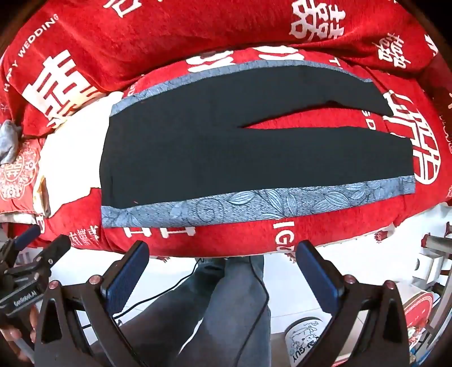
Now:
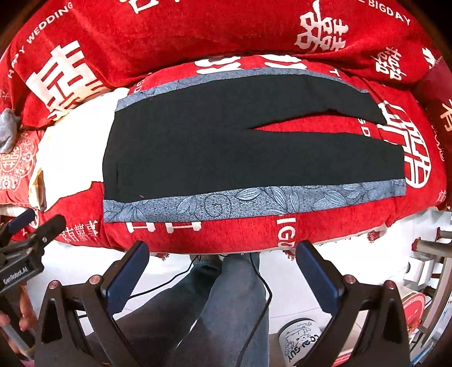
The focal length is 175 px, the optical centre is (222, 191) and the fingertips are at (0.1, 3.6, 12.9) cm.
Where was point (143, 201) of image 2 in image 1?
[137, 206]
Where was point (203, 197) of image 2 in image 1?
[194, 202]
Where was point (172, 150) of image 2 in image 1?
[164, 154]
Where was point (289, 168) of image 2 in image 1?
[286, 168]
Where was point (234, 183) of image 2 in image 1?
[226, 187]
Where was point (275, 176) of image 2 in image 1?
[271, 177]
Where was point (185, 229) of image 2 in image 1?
[180, 234]
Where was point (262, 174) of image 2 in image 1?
[256, 175]
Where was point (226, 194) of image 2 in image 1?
[218, 198]
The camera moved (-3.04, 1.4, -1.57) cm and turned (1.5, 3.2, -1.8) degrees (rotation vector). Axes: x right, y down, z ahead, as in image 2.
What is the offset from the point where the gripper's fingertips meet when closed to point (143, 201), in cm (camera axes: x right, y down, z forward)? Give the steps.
In image 1: (137, 206)
Lens distortion: too large to triangulate
Estimated depth ≈ 32.2 cm
Right of the camera ≈ -15.7 cm
Down from the camera ≈ 1.9 cm
From the fingertips = (right, down, depth) - fingertips = (-15.7, 1.9, 32.2) - (0.1, 3.6, 12.9) = (-15.8, -1.7, 19.3) cm
Is that point where the fingertips would close? no
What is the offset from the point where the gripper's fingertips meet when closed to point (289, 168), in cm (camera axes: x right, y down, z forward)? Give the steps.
In image 1: (286, 168)
Lens distortion: too large to triangulate
Estimated depth ≈ 29.7 cm
Right of the camera ≈ 12.1 cm
Down from the camera ≈ -4.2 cm
From the fingertips = (right, down, depth) - fingertips = (12.1, -4.2, 29.7) - (0.1, 3.6, 12.9) = (12.0, -7.8, 16.8) cm
Is that point where the fingertips would close? no
